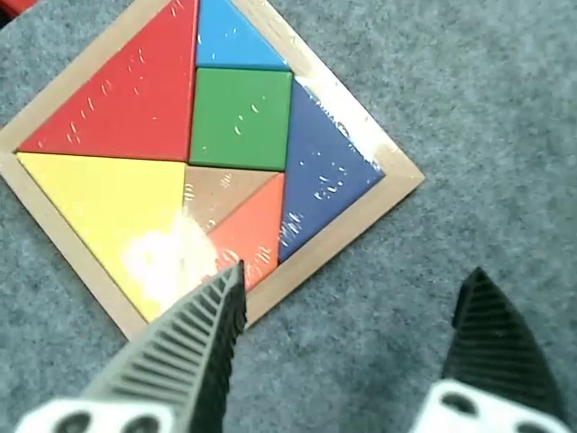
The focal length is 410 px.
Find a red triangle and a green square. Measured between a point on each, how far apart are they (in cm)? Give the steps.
Red triangle: pixel (131, 110), depth ≈ 19.8 cm
Green square: pixel (241, 115), depth ≈ 19.2 cm
Difference in the image plane ≈ 5.4 cm
Depth difference = 19.8 - 19.2 = 0.6 cm
Straight-line distance = √(difference in the image plane² + depth difference²) = √(5.4² + 0.6²) = 5.4 cm
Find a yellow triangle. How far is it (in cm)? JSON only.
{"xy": [121, 205], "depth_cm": 19.7}
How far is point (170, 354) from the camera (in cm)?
9.0
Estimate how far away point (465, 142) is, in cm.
18.5
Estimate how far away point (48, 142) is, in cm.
20.1
